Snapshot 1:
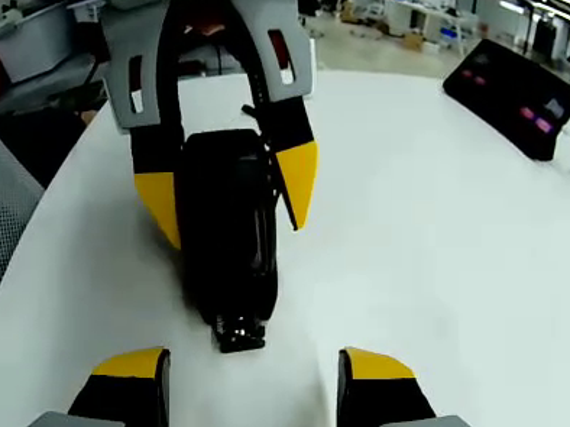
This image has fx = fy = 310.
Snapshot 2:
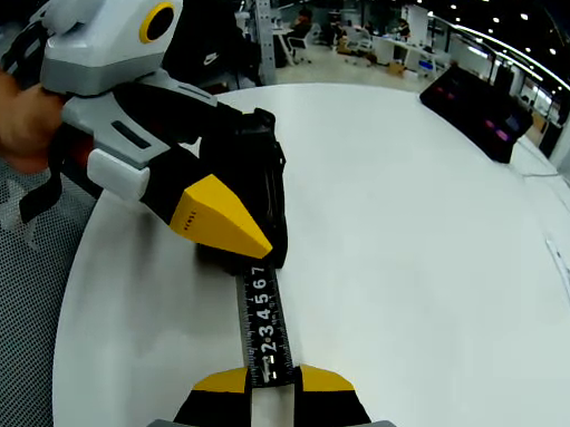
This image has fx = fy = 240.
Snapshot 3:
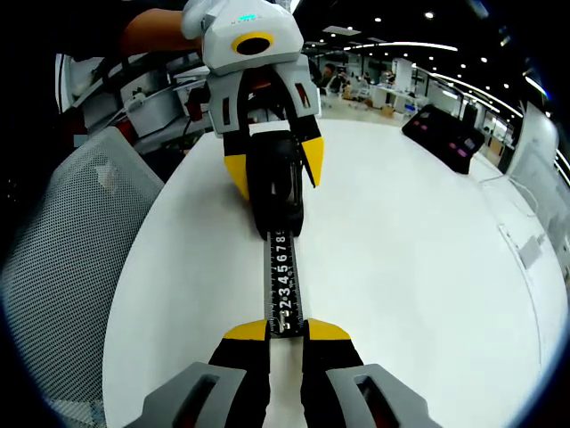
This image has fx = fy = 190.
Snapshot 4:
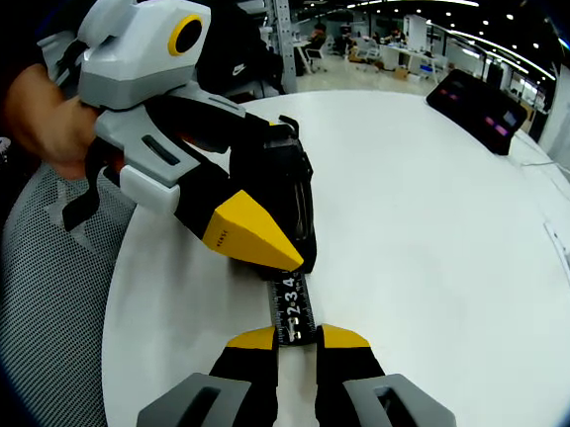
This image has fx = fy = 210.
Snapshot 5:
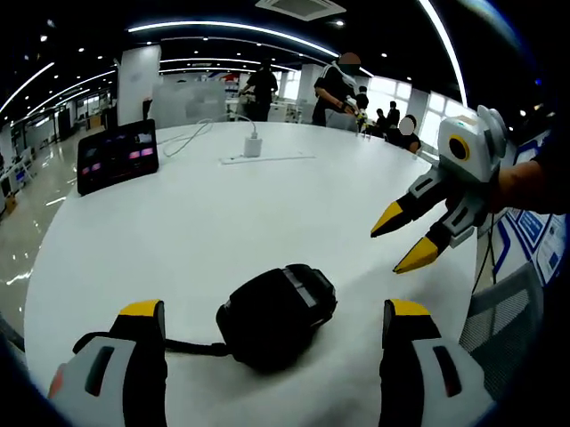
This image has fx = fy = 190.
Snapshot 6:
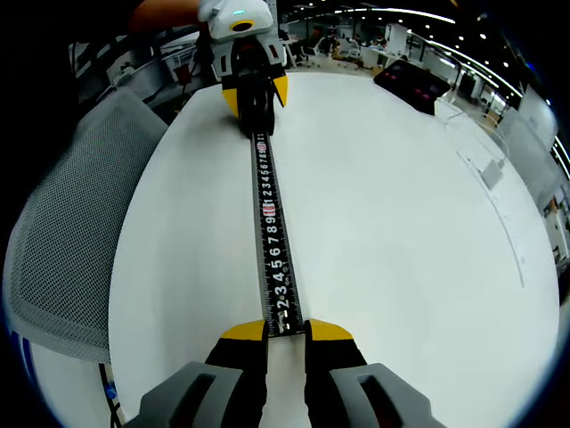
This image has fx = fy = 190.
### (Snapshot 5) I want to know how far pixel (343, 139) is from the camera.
1.000 metres

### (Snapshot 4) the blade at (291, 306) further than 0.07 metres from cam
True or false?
True

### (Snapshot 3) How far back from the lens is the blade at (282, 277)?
0.141 metres

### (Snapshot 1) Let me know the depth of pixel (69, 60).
0.982 metres

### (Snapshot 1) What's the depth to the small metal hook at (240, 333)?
0.150 metres

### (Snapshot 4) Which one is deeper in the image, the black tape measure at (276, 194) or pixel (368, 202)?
Pixel (368, 202)

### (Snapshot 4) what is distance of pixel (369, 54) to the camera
3.095 metres

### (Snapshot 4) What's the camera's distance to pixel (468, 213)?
0.155 metres

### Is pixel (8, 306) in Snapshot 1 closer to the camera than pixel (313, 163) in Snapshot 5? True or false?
True

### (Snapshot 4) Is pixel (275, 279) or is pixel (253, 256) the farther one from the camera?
Pixel (275, 279)

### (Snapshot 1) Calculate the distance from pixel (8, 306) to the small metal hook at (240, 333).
0.182 metres

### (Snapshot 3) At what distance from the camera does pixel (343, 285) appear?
0.141 metres

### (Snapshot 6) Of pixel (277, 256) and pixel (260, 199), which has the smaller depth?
Pixel (277, 256)

